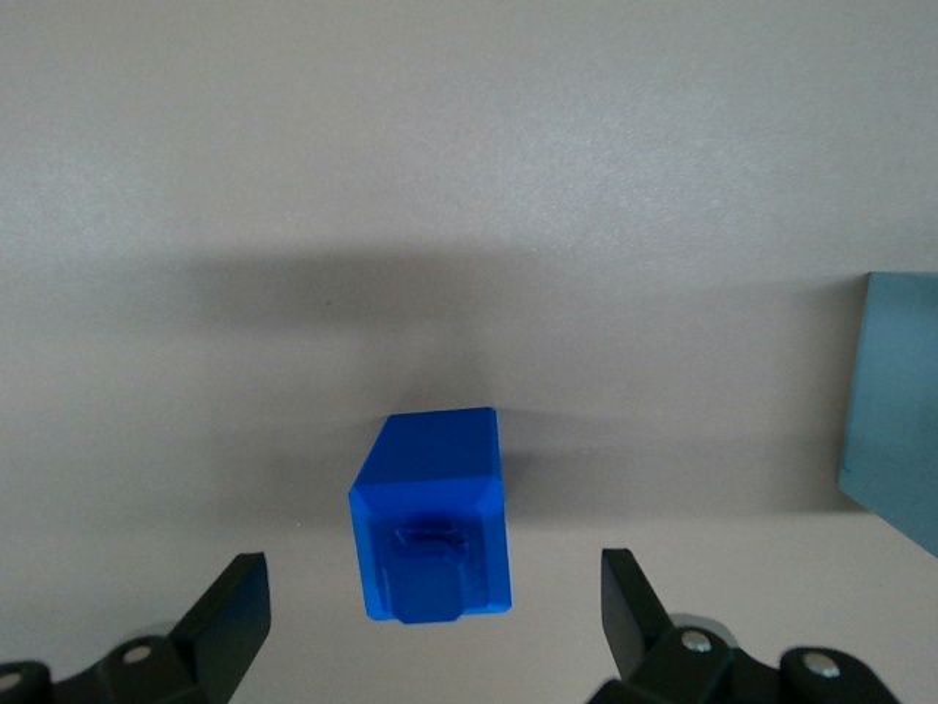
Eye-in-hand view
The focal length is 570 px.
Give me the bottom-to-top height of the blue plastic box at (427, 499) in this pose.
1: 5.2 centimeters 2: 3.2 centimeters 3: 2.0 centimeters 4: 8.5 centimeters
4

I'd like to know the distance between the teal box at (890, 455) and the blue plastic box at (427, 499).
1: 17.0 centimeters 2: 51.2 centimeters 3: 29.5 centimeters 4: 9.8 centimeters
1

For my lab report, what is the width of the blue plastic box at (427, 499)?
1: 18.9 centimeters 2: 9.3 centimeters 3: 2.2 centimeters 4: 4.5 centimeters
4

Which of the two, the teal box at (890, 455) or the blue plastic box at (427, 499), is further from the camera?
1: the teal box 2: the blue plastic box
1

